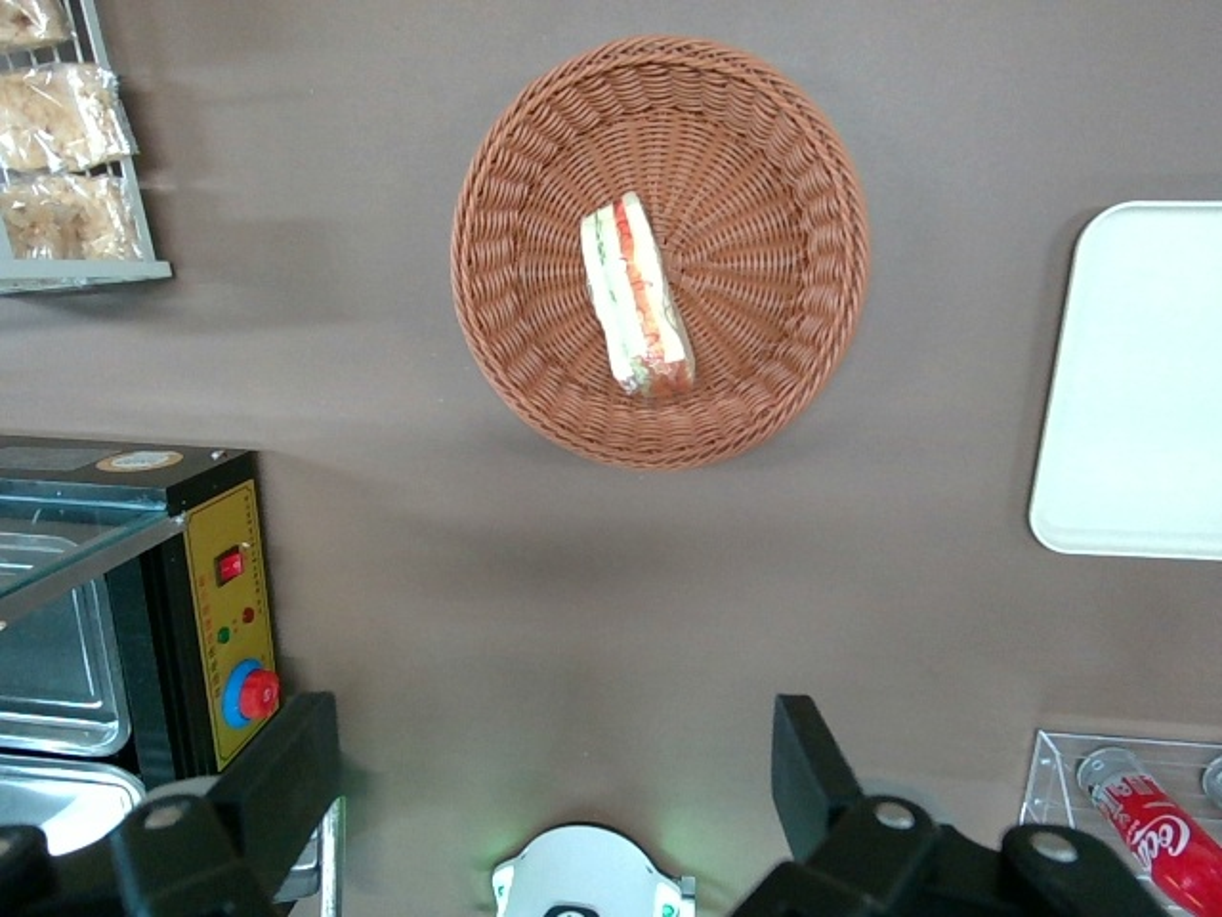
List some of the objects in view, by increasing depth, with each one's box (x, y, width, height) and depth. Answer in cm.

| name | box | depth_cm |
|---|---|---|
| wrapped bread | [580, 191, 115, 206] | 48.3 |
| red soda bottle | [1077, 747, 145, 170] | 53.5 |
| brown wicker basket | [451, 36, 418, 432] | 54.3 |
| wrapped bread | [0, 63, 134, 109] | 55.1 |
| gray wire rack | [0, 0, 172, 294] | 55.5 |
| wrapped bread | [0, 176, 147, 84] | 56.1 |
| white tray | [1029, 203, 193, 357] | 57.2 |
| metal tray | [0, 531, 130, 226] | 61.9 |
| metal tray | [0, 755, 145, 101] | 62.6 |
| gray wire rack | [1020, 730, 202, 185] | 66.0 |

